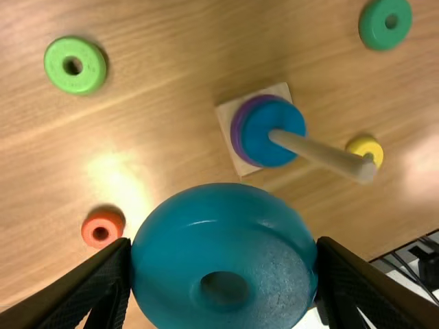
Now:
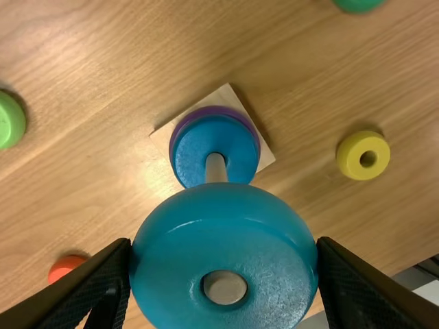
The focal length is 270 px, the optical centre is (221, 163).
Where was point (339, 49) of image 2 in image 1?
[359, 74]
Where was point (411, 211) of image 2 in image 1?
[386, 209]
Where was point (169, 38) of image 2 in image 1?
[243, 35]
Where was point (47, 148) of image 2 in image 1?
[115, 104]
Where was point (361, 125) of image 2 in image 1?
[363, 134]
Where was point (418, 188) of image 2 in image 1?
[394, 190]
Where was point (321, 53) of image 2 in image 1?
[347, 73]
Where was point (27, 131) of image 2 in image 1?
[103, 84]
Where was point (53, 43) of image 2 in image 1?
[149, 16]
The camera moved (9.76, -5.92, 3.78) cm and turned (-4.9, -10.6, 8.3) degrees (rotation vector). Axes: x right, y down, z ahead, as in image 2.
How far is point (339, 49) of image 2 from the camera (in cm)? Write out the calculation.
Match in image 1: (359, 74)
Lens distortion: small
With the camera's turn undone = (359, 74) rotated by (4.9, 10.6, -8.3) degrees = (417, 8)
Shift in x = 417 − 339 = 78 px
Pixels from centre = 417 − 221 = 196 px
Depth = (focal length × move right − pixels from centre × move ahead) ÷ shift = (270 × 9.76 − 196 × 3.78) ÷ 78 = (2635.2 − 740.88) ÷ 78 = 1894.32 ÷ 78 = 24.3 cm
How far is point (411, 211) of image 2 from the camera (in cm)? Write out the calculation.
Match in image 1: (386, 209)
Lens distortion: small
With the camera's turn undone = (386, 209) rotated by (4.9, 10.6, -8.3) degrees = (467, 159)
Shift in x = 467 − 411 = 56 px
Pixels from centre = 467 − 221 = 246 px
Depth = (focal length × move right − pixels from centre × move ahead) ÷ shift = (270 × 9.76 − 246 × 3.78) ÷ 56 = (2635.2 − 929.88) ÷ 56 = 1705.32 ÷ 56 = 30.5 cm
